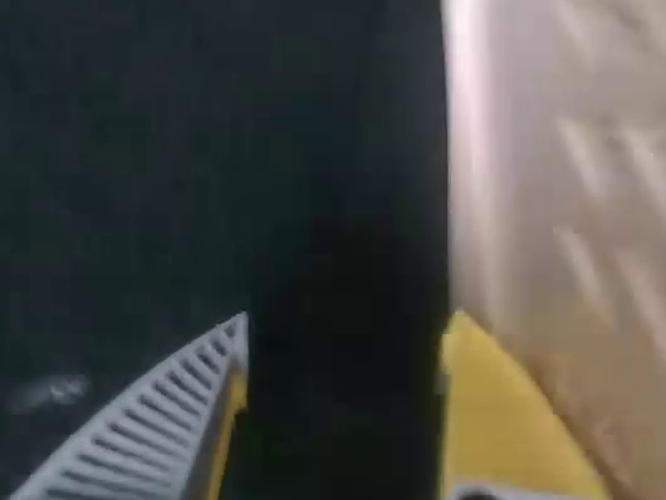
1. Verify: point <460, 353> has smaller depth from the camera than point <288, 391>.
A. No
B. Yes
B.
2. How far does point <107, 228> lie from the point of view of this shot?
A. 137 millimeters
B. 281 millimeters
A.
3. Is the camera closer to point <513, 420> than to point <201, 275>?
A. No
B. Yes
B.
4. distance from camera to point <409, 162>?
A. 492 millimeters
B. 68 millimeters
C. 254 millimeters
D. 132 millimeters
D.
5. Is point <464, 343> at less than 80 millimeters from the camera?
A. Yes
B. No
B.
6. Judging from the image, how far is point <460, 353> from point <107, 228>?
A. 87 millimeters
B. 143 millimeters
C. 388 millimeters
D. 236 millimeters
A.
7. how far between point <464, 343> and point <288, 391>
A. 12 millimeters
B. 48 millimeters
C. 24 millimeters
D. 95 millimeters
B.
